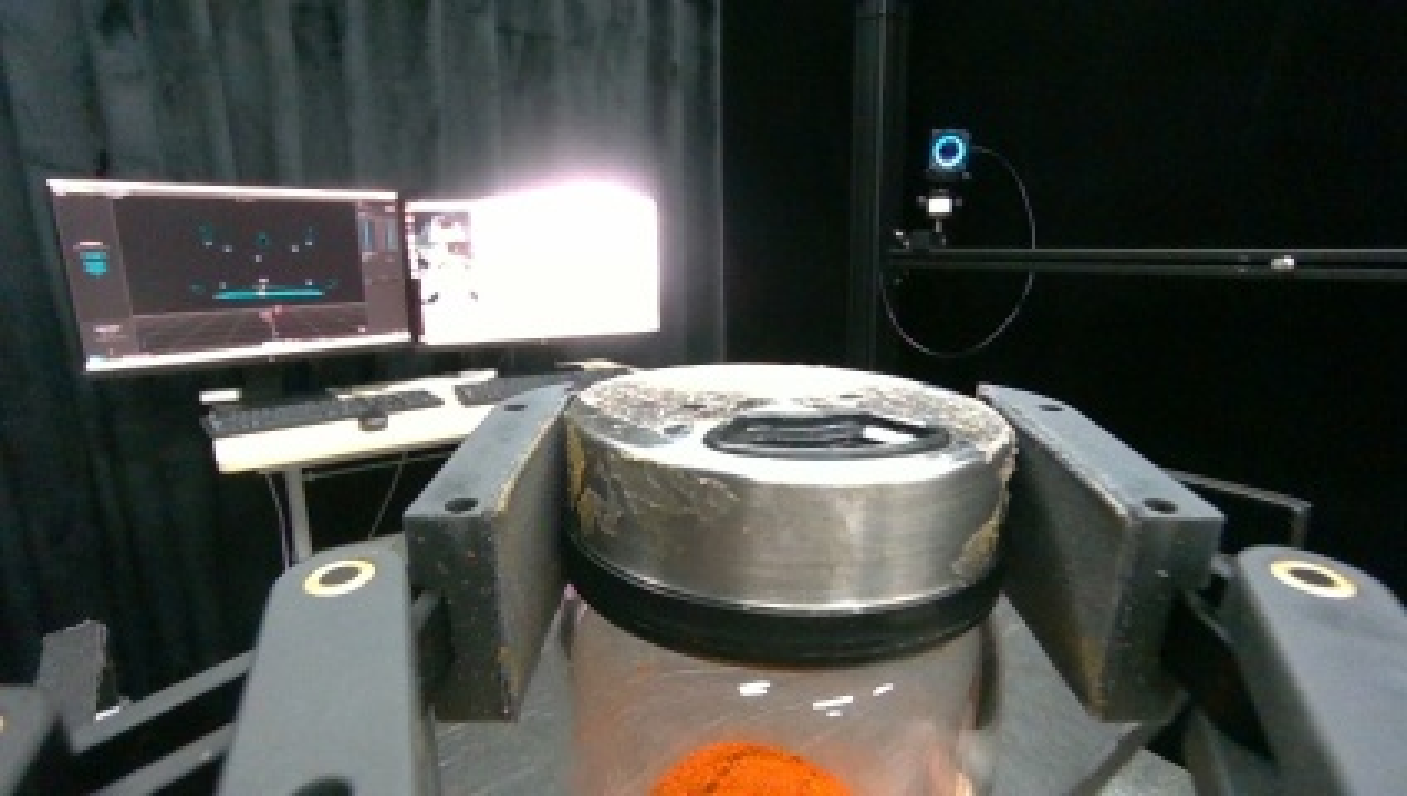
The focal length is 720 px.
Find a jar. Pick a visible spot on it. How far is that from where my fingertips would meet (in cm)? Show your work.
Where the fingertips would meet: at (764, 447), depth ≈ 11.4 cm
Jar: at (788, 489), depth ≈ 7.2 cm
Ahead = object depth − fingertip depth = 7.2 − 11.4 = -4.2 cm
Right of the fingertips ≈ -0.1 cm
Down from the fingertips ≈ 0.2 cm
Distance = √(ahead² + right² + down²) = √((-4.2)² + (-0.1)² + 0.2²) = 4.2 cm
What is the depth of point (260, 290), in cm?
141.9
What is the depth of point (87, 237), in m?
1.232
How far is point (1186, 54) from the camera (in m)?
0.999
